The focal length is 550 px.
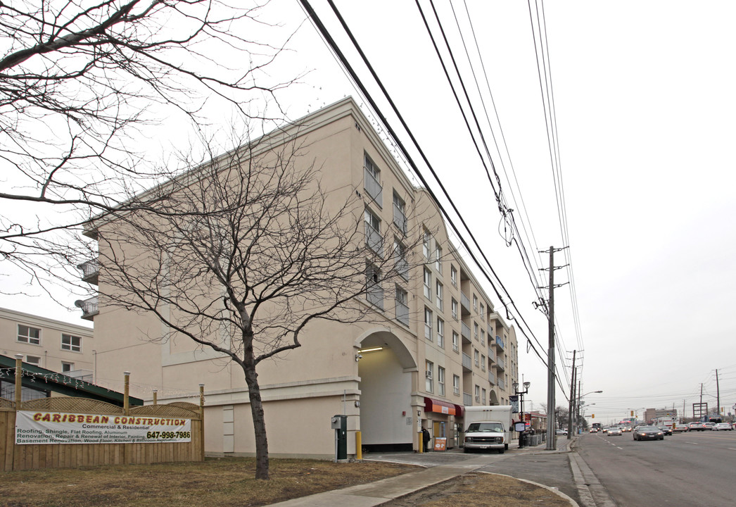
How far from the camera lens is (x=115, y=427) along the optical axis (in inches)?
611

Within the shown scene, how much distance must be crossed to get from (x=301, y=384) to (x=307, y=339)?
1730 mm

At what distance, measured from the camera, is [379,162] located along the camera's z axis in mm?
25938

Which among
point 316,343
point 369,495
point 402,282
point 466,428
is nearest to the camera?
point 369,495

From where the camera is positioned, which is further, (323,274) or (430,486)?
(323,274)

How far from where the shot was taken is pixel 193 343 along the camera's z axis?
25312 mm

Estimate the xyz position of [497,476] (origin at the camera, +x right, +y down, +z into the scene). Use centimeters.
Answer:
(341, 588, 1464)

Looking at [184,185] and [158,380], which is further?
[158,380]

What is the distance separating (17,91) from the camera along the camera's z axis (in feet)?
19.0

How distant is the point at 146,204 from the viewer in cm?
686

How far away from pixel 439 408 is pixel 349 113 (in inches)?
636

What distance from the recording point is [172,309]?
1005 inches

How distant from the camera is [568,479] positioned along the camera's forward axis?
570 inches

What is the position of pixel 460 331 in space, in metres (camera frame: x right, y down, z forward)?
(6.71, 5.64, 40.19)

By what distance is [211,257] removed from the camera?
523 inches

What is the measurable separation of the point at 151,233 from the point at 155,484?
246 inches

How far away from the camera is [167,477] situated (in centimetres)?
1245

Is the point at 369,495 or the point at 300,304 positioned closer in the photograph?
the point at 369,495

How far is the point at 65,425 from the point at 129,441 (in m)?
2.14

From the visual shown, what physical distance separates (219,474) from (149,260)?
13.7 m

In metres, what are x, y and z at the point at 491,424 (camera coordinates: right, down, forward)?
(6.60, 9.15, 29.61)

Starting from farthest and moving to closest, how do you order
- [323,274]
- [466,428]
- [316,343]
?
1. [466,428]
2. [316,343]
3. [323,274]

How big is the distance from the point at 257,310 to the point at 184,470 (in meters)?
9.63
